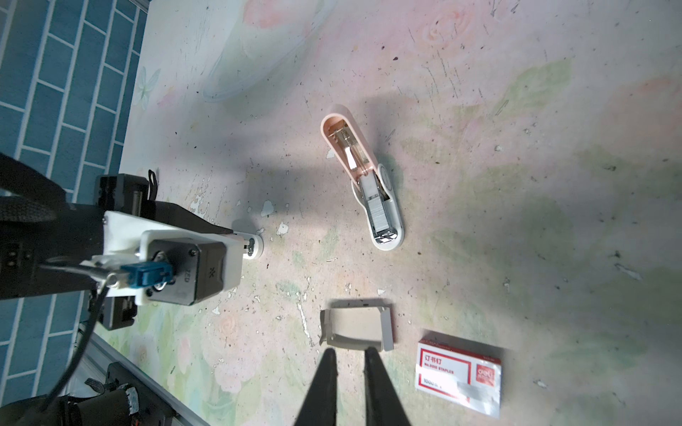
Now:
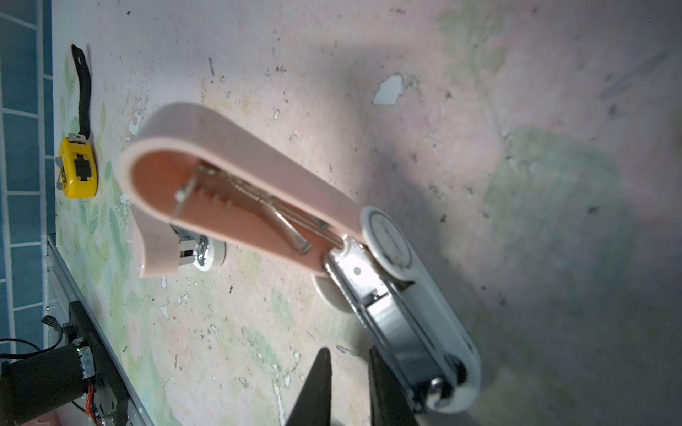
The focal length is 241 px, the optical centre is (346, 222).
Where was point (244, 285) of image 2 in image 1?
[276, 259]
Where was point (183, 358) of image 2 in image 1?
[232, 335]
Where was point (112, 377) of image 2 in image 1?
[158, 402]
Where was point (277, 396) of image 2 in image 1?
[300, 310]
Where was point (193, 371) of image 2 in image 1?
[241, 339]
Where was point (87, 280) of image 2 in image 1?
[130, 337]
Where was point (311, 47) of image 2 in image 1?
[300, 145]
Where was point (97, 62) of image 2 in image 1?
[165, 176]
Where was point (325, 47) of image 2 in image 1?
[305, 144]
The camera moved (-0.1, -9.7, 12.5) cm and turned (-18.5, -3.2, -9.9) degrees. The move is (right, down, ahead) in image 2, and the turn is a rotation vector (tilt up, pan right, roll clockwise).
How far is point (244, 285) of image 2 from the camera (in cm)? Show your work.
In image 1: (276, 259)
Lens distortion: small
With the camera's turn undone = (276, 259) rotated by (18.5, 3.2, 9.9) degrees = (291, 169)
Disparity in y = 169 - 285 = -116 px
Pixels from centre = 169 - 222 = -53 px
Depth = (focal length * move down - pixels from centre * move ahead) / disparity = (241 * (-9.7) - (-53) * 12.5) / (-116) = (-2337.7 - (-662.5)) / (-116) = -1675.2 / (-116) = 14.4 cm
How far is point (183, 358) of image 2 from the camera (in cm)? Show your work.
In image 1: (232, 335)
Lens distortion: small, but non-square pixels can throw off triangulation
Estimated depth ≈ 19.2 cm
